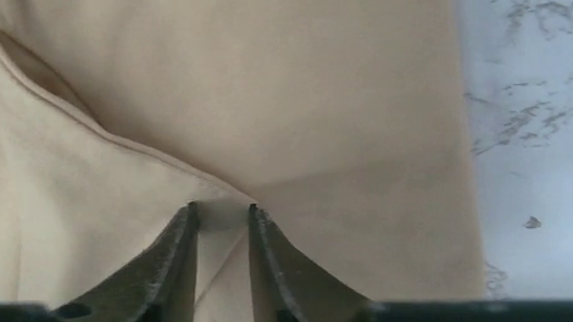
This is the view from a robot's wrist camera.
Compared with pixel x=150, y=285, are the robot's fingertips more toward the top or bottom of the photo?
top
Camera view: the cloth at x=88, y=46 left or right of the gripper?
left
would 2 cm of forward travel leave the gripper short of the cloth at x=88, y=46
yes
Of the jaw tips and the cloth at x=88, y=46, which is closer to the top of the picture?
the cloth at x=88, y=46
